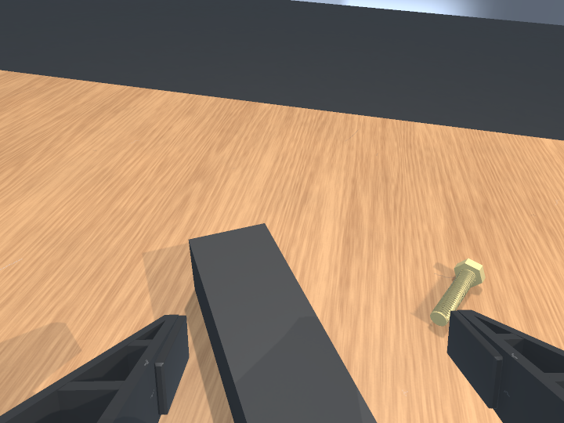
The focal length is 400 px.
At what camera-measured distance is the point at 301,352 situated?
0.433 ft

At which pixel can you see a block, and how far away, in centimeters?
(269,334), 13.6 centimeters

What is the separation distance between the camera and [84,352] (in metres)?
0.163

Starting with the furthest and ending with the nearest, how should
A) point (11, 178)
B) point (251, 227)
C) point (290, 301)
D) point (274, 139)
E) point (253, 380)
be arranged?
point (274, 139)
point (11, 178)
point (251, 227)
point (290, 301)
point (253, 380)

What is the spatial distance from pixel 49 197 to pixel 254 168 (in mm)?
129

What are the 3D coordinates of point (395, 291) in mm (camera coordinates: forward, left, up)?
(197, -56, -40)

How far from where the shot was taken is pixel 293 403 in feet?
0.388

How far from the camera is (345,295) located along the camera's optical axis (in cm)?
19.3

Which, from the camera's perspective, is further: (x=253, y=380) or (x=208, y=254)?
(x=208, y=254)

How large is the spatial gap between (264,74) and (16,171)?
223.0 centimetres

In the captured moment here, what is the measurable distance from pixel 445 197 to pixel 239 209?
0.136 meters

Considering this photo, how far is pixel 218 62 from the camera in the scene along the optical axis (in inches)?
98.03

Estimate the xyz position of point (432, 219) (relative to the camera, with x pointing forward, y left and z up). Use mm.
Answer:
(244, -92, -5)

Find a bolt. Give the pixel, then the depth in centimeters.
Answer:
[457,290], 18.7 centimeters

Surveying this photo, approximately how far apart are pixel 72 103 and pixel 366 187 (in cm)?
26.7

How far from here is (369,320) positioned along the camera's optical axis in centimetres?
18.2

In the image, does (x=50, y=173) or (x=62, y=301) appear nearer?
(x=62, y=301)

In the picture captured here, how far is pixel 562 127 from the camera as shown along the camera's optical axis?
1.970 m

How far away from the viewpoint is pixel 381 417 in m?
0.148
